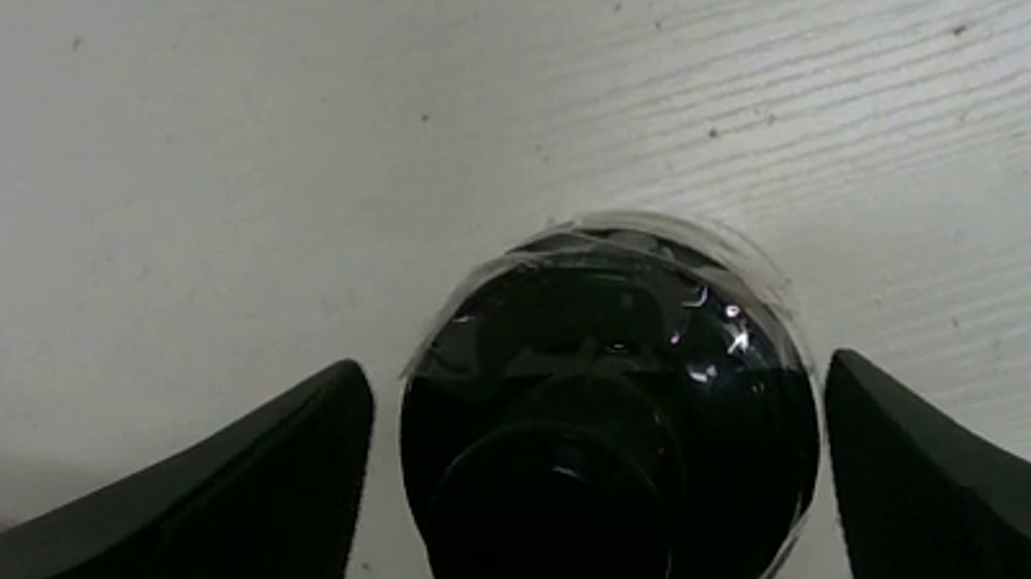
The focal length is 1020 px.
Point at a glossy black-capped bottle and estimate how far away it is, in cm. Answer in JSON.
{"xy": [610, 407], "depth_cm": 10.7}
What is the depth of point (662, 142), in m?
0.241
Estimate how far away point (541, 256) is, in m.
0.137
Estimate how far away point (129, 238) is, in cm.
25.5
